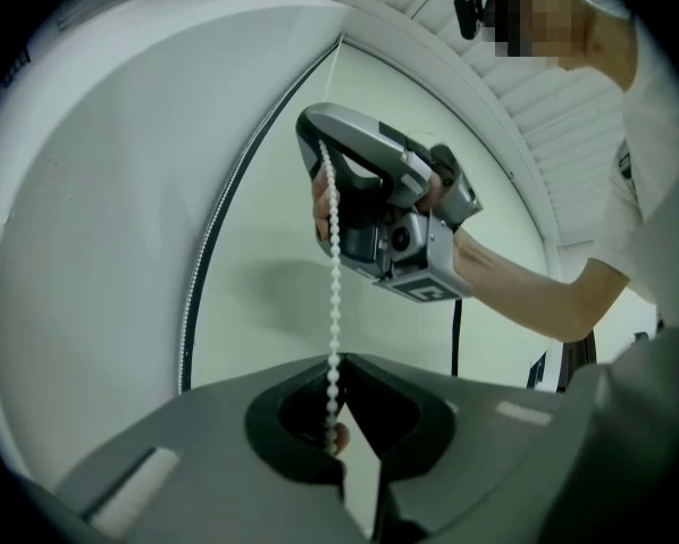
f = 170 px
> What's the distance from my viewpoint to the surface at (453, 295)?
13 cm
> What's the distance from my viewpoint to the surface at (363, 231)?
15 cm
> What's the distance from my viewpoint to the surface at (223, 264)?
18 cm
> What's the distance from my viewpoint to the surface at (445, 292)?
12 cm
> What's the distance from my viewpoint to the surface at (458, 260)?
15 cm
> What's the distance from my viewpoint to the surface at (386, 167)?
11 cm
